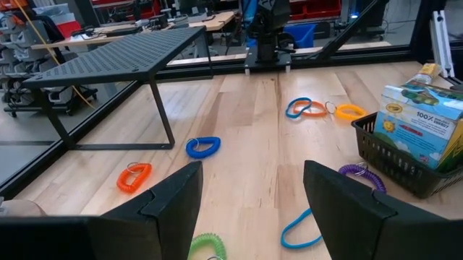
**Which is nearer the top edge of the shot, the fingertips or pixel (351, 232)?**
the fingertips

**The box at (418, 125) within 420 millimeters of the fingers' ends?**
yes

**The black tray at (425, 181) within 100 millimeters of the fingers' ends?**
no

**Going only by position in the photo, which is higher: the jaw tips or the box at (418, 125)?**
the box at (418, 125)

